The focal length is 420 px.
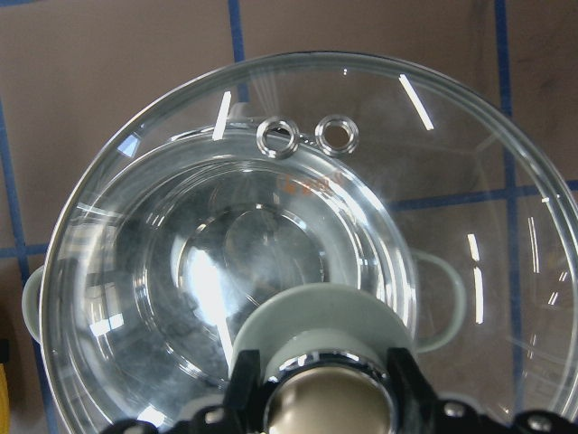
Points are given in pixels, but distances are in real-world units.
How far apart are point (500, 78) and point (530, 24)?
0.172 feet

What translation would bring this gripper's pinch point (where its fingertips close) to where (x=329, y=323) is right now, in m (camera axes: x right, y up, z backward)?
(0.002, 0.020, 0.008)

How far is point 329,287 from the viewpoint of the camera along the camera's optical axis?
0.158 metres

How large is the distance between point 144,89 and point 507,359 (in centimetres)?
41.9

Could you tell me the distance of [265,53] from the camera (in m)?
0.380

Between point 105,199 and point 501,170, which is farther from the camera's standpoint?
point 501,170

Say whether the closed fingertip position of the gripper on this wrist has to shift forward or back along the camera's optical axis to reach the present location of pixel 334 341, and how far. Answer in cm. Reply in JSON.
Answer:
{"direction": "back", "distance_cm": 1.9}

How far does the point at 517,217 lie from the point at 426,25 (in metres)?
0.189

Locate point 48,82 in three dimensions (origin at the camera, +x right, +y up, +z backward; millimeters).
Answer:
(-230, 123, -389)

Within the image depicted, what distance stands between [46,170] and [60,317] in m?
0.255

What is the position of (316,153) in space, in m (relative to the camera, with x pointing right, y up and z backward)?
(0.013, 0.037, -0.252)

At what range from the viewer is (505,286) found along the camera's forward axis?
0.391 m

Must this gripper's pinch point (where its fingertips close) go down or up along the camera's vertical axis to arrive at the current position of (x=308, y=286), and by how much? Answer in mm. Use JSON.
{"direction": "up", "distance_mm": 33}

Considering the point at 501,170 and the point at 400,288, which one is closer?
the point at 400,288

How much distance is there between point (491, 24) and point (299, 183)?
248 millimetres

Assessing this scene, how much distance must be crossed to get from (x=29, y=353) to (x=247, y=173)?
0.329 meters

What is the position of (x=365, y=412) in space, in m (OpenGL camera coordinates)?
(0.021, -0.060, -0.126)

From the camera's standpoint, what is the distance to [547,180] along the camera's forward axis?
183mm

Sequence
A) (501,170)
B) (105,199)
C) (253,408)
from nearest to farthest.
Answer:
(253,408), (105,199), (501,170)

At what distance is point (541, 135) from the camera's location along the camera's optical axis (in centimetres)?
38.0

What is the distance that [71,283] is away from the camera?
0.660ft

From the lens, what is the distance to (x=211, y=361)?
0.869ft

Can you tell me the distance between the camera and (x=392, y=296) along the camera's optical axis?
0.938 feet

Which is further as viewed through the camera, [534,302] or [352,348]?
[534,302]

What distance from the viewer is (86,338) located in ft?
0.677

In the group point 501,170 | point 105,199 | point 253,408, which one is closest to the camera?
point 253,408

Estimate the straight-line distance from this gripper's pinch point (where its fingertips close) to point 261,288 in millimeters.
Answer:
135
